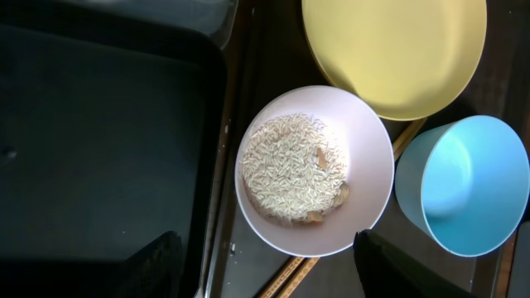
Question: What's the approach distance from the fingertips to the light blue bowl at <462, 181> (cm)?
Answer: It's 16.4cm.

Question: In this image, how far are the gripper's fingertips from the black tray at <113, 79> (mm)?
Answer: My estimate: 171mm.

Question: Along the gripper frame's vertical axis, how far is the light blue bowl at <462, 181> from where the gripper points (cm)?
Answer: Shift 8.0cm down.

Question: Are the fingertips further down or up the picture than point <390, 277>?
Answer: In the picture, the fingertips appear further up.

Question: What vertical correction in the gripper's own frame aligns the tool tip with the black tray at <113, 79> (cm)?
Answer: It's 3.2cm up in the gripper's frame.

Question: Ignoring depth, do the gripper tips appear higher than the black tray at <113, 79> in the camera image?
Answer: No.

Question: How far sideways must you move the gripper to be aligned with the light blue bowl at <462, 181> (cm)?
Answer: 20.4cm to the right, roughly.

